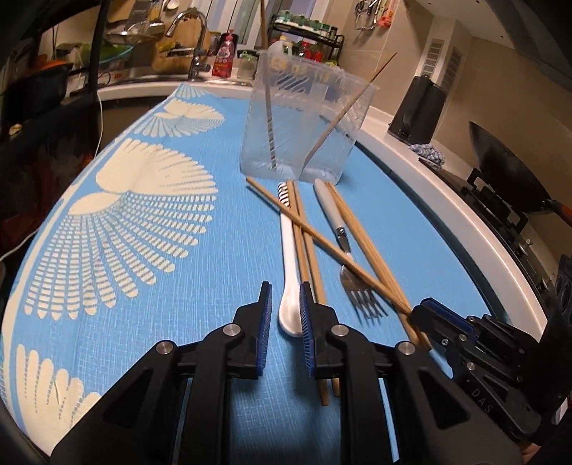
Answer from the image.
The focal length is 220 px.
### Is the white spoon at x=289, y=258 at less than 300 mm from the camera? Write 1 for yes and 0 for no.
1

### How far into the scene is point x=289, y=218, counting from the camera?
Around 209 mm.

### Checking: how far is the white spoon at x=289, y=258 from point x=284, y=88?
The distance is about 177 mm.

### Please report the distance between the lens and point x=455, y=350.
101 mm.

